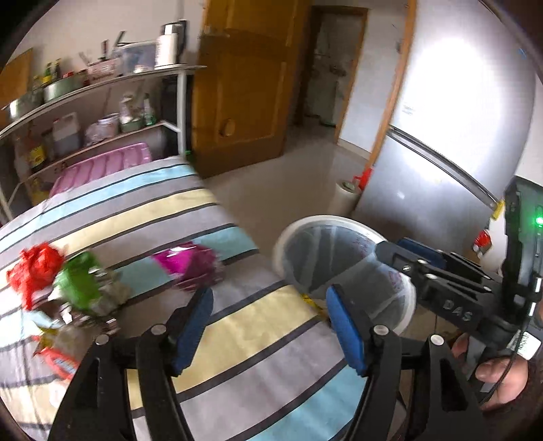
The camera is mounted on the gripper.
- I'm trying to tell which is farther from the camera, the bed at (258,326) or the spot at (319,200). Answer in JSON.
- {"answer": "spot at (319,200)"}
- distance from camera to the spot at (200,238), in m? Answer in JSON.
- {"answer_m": 0.239}
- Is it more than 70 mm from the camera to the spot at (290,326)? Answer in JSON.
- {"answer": true}
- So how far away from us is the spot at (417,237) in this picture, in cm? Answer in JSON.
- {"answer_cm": 62.6}
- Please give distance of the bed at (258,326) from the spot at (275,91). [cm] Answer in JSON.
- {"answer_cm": 149.6}
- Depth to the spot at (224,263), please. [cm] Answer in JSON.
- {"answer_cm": 21.9}
